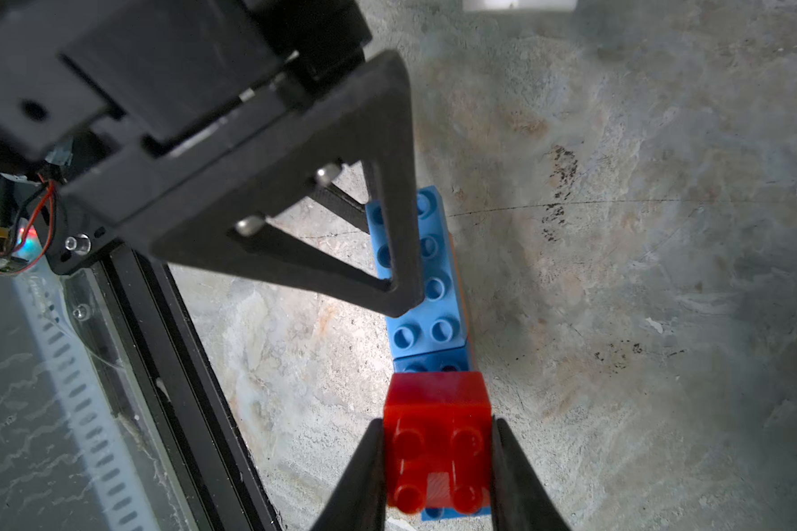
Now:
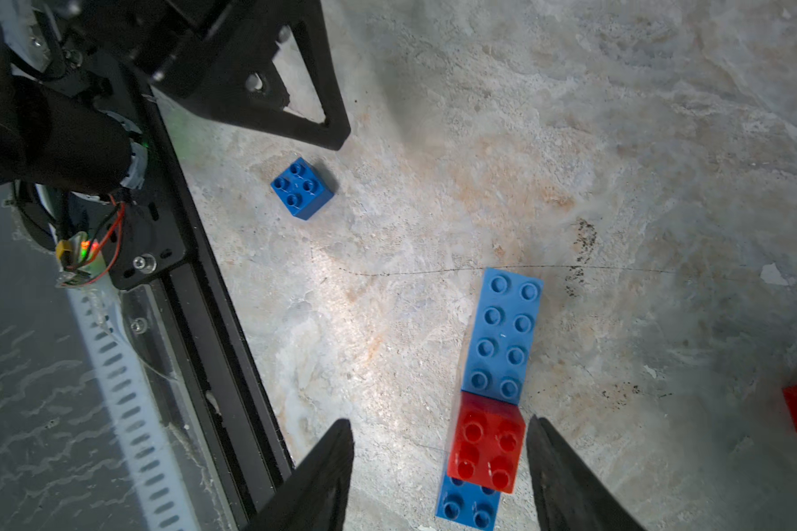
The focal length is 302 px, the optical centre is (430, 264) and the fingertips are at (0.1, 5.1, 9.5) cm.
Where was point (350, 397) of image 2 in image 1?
[304, 376]
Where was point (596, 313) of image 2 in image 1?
[582, 259]
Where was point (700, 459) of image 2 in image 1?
[725, 430]
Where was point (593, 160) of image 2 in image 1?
[569, 71]
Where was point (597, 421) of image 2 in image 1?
[590, 389]
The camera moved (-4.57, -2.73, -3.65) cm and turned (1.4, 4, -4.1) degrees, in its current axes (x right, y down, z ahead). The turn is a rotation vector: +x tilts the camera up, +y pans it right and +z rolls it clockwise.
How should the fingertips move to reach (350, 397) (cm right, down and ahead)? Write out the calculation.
Same point in image 1: (304, 376)
Lens distortion: small
With the camera's turn undone = (304, 376) rotated by (-1.4, -4, 4.1) degrees = (269, 378)
Shift in x = 269 - 350 = -81 px
Pixels from centre = 269 - 430 = -161 px
Depth = (focal length × move right - pixels from centre × move ahead) / shift = (302 × (-4.57) - (-161) × (-3.65)) / (-81) = (-1380.14 - 587.65) / (-81) = -1967.79 / (-81) = 24.3 cm
Right of the camera ≈ -6.5 cm
Down from the camera ≈ 10.0 cm
Offset = (right, down, depth) - fingertips = (-6.5, 10.0, 24.3) - (0.1, 5.1, 9.5) = (-6.6, 4.9, 14.8) cm
Between the fingers? no
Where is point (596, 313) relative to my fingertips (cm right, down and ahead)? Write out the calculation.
Same point in image 1: (582, 259)
Lens distortion: small
With the camera's turn undone = (582, 259) rotated by (-1.4, -4, 4.1) degrees = (556, 276)
Shift in x = 556 - 596 = -40 px
Pixels from centre = 556 - 430 = 126 px
Depth = (focal length × move right - pixels from centre × move ahead) / shift = (302 × (-4.57) - 126 × (-3.65)) / (-40) = (-1380.14 - (-459.9)) / (-40) = -920.24 / (-40) = 23.0 cm
Right of the camera ≈ 12.6 cm
Down from the camera ≈ 3.5 cm
Offset = (right, down, depth) - fingertips = (12.6, 3.5, 23.0) - (0.1, 5.1, 9.5) = (12.5, -1.6, 13.5) cm
Between the fingers? no
